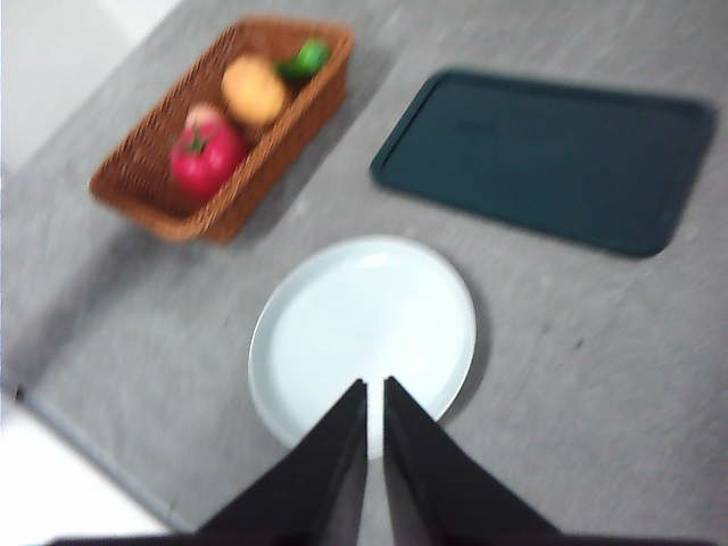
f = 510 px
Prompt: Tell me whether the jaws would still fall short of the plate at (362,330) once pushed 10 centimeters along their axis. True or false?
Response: true

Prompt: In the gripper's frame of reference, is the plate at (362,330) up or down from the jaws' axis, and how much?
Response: down by 12.5 centimeters

